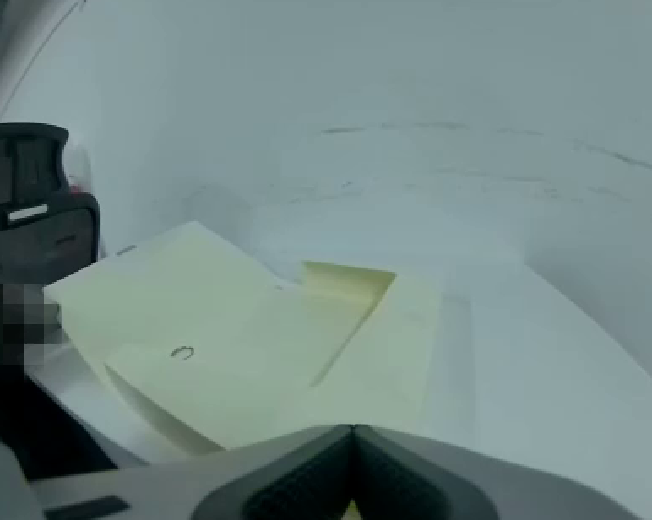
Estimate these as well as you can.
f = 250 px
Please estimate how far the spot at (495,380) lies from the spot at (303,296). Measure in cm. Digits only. 30.1
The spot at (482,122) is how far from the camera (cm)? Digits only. 50.0
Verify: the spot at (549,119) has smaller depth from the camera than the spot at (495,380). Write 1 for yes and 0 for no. 0
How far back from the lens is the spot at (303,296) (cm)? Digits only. 41.3
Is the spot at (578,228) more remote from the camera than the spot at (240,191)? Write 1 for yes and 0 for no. 0
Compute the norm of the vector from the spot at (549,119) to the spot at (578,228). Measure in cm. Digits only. 27.6
